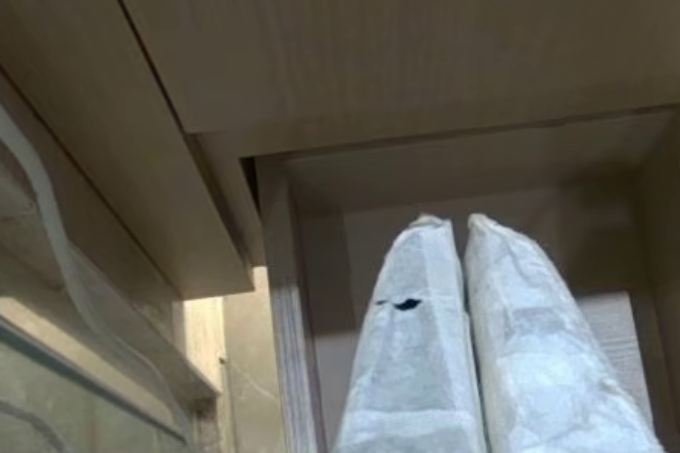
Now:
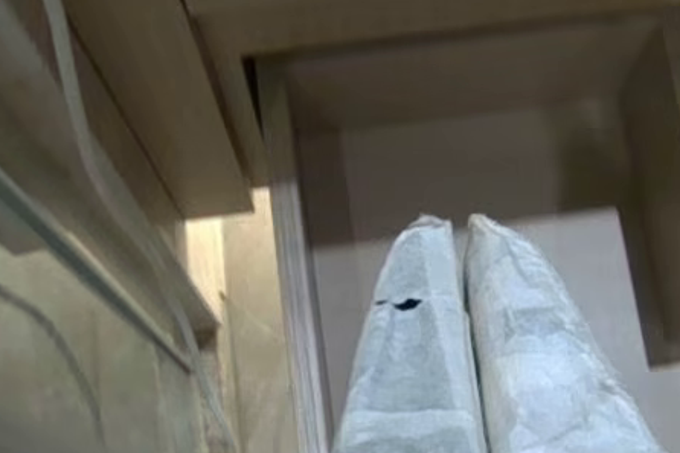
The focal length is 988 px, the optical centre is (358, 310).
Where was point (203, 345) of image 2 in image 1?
[201, 415]
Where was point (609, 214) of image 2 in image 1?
[620, 300]
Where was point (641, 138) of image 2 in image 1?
[652, 220]
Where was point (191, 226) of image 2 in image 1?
[189, 304]
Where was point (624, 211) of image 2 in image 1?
[636, 296]
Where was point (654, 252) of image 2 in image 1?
[668, 340]
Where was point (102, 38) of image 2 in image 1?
[95, 154]
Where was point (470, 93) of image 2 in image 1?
[478, 177]
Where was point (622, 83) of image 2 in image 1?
[635, 164]
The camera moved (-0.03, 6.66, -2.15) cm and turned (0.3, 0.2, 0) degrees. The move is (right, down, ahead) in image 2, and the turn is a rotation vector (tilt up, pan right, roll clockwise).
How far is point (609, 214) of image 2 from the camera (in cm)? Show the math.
Match in image 1: (620, 300)
Lens distortion: small
Corrected for the turn = (620, 300) rotated by (-0.3, -0.2, 0) degrees = (616, 305)
Shift in y = 305 - 214 = 91 px
Pixels from centre = 305 - 310 = -5 px
Depth = (focal length · move down - pixels from centre · move ahead) / shift = (988 · 6.66 - (-5) · (-2.15)) / 91 = (6580.08 - 10.75) / 91 = 6569.33 / 91 = 72.2 cm
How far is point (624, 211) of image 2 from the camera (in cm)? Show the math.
Match in image 1: (636, 296)
Lens distortion: small
Corrected for the turn = (636, 296) rotated by (-0.3, -0.2, 0) degrees = (632, 301)
Shift in y = 301 - 211 = 90 px
Pixels from centre = 301 - 310 = -9 px
Depth = (focal length · move down - pixels from centre · move ahead) / shift = (988 · 6.66 - (-9) · (-2.15)) / 90 = (6580.08 - 19.35) / 90 = 6560.73 / 90 = 72.9 cm
